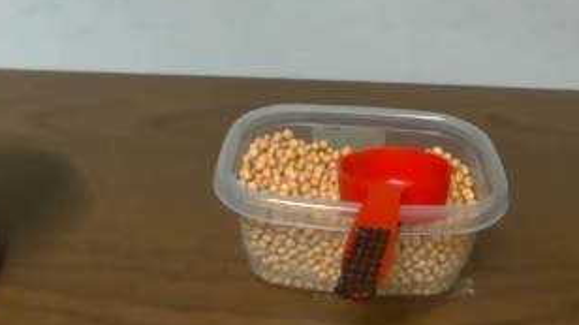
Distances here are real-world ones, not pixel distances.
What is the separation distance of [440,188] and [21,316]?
0.24m

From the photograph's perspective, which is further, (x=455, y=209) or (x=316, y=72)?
(x=316, y=72)

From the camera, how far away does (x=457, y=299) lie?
349mm

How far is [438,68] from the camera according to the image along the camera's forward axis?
60.8 centimetres

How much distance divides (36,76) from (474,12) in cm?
43.3

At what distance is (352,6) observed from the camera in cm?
58.0

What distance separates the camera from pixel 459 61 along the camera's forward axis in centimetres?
60.3

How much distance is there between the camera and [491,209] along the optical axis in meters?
0.30

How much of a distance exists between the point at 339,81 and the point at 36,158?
0.29m

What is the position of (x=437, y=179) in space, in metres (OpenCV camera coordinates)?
(0.081, 0.009, 0.333)

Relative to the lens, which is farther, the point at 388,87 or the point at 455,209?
the point at 388,87

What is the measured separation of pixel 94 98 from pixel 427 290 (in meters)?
0.37

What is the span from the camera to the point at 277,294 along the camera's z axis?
350mm

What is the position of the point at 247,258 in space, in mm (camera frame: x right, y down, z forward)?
(-26, 59, 378)

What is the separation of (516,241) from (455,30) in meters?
0.26

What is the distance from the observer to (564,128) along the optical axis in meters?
0.54

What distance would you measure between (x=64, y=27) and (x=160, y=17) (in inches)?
3.75

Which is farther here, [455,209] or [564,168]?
[564,168]

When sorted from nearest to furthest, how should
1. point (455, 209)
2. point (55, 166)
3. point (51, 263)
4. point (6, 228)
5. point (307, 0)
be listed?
point (455, 209) < point (51, 263) < point (6, 228) < point (55, 166) < point (307, 0)

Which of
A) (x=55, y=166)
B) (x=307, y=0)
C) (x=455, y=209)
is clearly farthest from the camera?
(x=307, y=0)

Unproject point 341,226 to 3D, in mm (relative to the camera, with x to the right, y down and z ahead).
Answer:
(26, 31, 300)

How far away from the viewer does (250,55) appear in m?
0.61

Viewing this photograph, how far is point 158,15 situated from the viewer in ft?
1.94
